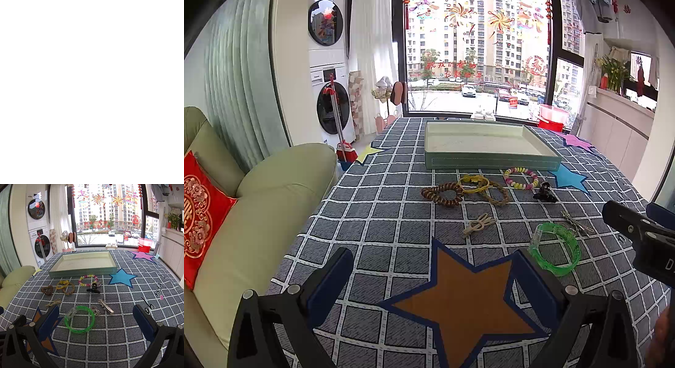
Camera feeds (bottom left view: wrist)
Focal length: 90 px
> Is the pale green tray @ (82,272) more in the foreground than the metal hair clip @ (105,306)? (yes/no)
no
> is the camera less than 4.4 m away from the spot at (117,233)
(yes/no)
yes
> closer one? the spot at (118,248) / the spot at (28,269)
the spot at (28,269)
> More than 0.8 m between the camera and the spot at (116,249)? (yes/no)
yes
